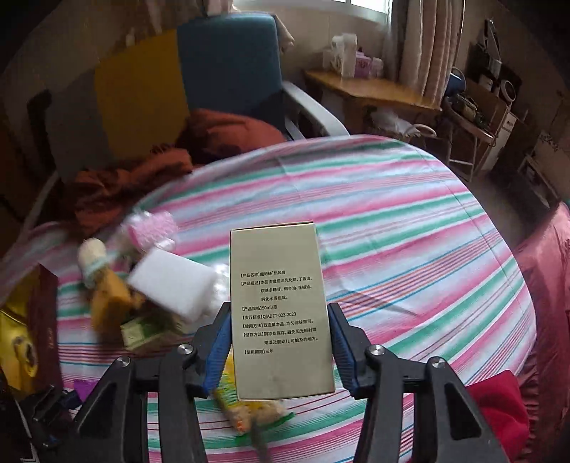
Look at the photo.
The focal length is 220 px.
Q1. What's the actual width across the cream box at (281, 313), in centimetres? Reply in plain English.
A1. The real width of the cream box at (281, 313) is roughly 5.3 cm.

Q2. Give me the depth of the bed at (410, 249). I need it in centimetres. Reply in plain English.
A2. In this image, the depth of the bed at (410, 249) is roughly 27.6 cm.

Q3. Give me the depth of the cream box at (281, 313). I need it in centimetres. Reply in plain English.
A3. From the viewpoint of this photo, the cream box at (281, 313) is 11.4 cm away.

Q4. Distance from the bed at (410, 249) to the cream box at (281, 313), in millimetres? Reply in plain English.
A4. The real-world distance between the cream box at (281, 313) and the bed at (410, 249) is approximately 250 mm.

